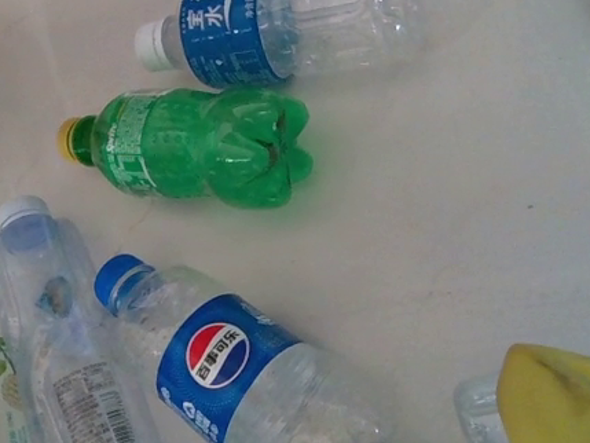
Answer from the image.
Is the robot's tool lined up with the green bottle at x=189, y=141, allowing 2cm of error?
No.
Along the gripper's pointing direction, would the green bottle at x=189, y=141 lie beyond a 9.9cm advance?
Yes.
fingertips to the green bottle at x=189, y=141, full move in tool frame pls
Left 2.1cm, down 2.9cm and forward 17.0cm.
